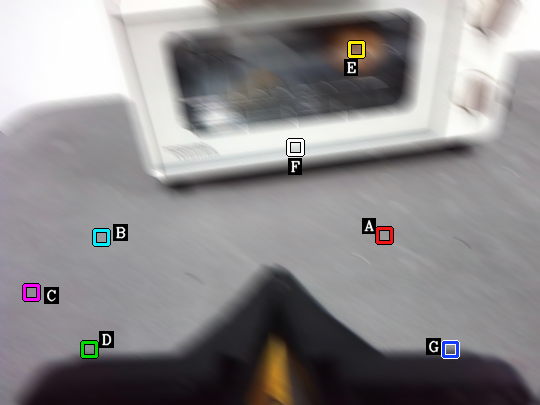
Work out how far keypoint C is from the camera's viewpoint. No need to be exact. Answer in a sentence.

From the lens, keypoint C is about 309mm away.

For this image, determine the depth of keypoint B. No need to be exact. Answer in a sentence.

Keypoint B lies at roughly 364mm from the camera.

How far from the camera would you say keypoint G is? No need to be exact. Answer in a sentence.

In this image, the depth of keypoint G is roughly 237mm.

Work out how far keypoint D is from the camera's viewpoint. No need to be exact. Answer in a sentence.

The range from the camera to keypoint D is 260mm.

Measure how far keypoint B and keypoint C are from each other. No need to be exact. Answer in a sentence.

Going straight from keypoint B to keypoint C covers 75mm.

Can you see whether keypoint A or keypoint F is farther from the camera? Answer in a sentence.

Comparing how far keypoint A and keypoint F are from the camera, the farther is keypoint F.

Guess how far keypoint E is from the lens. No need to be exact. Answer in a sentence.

From the viewpoint of this photo, keypoint E is 348mm away.

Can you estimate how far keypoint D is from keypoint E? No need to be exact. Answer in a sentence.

The distance of keypoint E from keypoint D is about 323mm.

